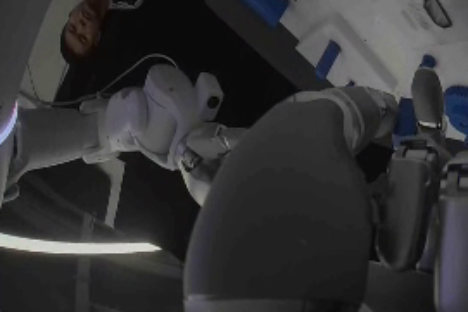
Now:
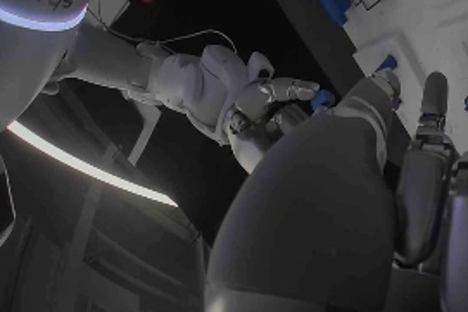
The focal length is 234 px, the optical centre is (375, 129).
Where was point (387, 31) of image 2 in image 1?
[323, 16]
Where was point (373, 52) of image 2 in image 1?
[315, 40]
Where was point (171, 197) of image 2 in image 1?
[153, 242]
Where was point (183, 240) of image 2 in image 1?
[178, 279]
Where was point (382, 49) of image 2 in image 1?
[322, 35]
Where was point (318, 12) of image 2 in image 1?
[252, 12]
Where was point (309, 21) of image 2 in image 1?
[246, 23]
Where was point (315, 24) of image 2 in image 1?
[252, 25]
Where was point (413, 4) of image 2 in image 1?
out of view
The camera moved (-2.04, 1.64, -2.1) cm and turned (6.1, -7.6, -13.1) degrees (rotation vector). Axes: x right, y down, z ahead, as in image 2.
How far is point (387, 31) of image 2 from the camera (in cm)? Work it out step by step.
In image 1: (323, 16)
Lens distortion: too large to triangulate
Estimated depth ≈ 29.0 cm
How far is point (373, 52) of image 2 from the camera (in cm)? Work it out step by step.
In image 1: (315, 40)
Lens distortion: too large to triangulate
Estimated depth ≈ 33.0 cm
